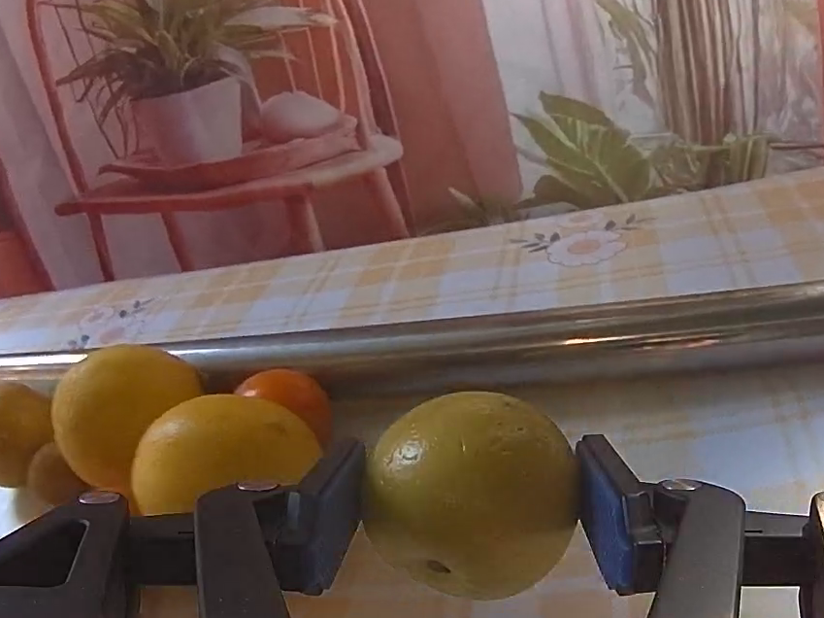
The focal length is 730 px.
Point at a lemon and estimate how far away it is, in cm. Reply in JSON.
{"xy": [474, 477], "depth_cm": 12.2}
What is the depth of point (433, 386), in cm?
26.0
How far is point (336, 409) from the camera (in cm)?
27.2
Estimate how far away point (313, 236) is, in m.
0.752
